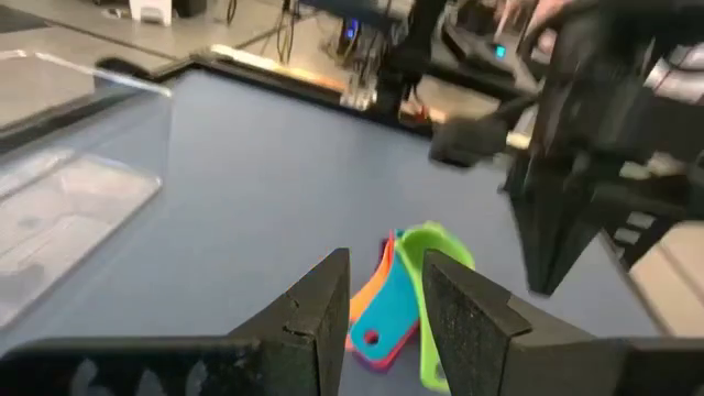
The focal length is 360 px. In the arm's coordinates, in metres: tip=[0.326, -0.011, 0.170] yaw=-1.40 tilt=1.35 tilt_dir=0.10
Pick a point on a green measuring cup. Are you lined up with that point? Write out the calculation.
Green measuring cup: at (426, 237)
Spot straight below the gripper: below the picture
Gap right in the picture ≈ 0.082 m
Gap up in the picture ≈ 0.161 m
Picture right, in the arm's axes = (cos(yaw), sin(yaw)) = (cos(-1.40), sin(-1.40)) = (0.170, -0.985)
Picture up, in the arm's axes = (-sin(yaw), cos(yaw)) = (0.985, 0.170)
Move = gap right × picture right + gap up × picture up = 0.082 × (0.170, -0.985) + 0.161 × (0.985, 0.170) = (0.173, -0.053) m
Target = tip + move = (0.326, -0.011) + (0.173, -0.053) = (0.499, -0.064) m
Distance to move = √(0.173² + (-0.053)²) = 0.181 m
Lined up (within 0.02 m)? 0.181 ≥ 0.02, so no
